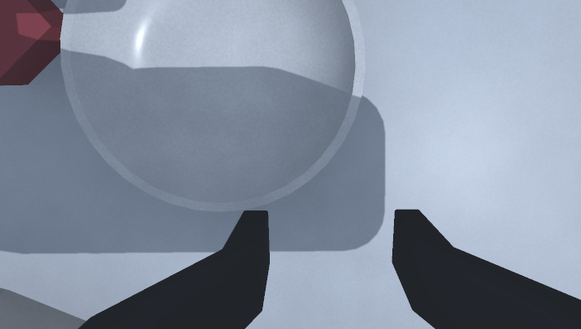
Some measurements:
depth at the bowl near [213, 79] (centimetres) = 14
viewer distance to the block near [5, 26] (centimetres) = 13
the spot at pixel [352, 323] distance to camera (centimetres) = 17
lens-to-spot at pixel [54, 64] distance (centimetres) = 15
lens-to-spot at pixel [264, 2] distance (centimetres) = 14
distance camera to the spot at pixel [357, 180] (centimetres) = 15
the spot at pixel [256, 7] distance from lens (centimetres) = 14
